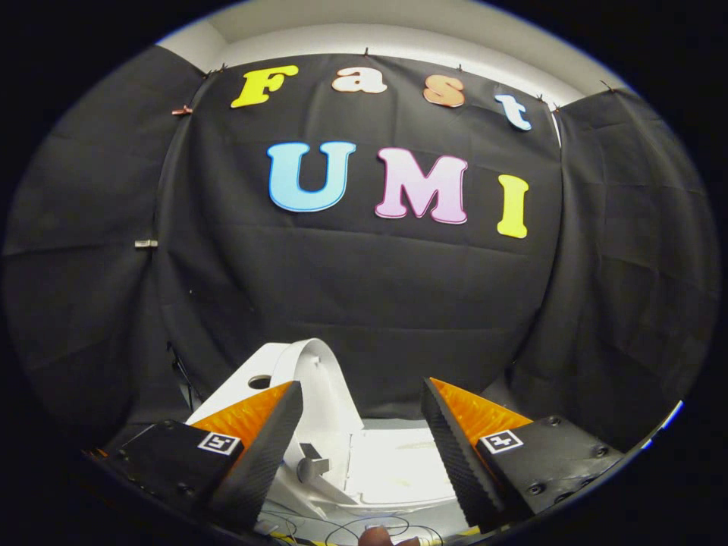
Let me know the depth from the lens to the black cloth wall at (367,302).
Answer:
90 cm
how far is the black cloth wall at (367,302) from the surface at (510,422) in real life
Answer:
83 cm
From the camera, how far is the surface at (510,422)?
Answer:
8 cm
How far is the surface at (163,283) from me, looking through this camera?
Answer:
87 cm
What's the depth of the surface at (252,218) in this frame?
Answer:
85 cm
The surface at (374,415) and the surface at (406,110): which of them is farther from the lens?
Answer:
The surface at (374,415)
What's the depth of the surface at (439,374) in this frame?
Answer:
99 cm
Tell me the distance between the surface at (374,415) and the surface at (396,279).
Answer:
81 cm
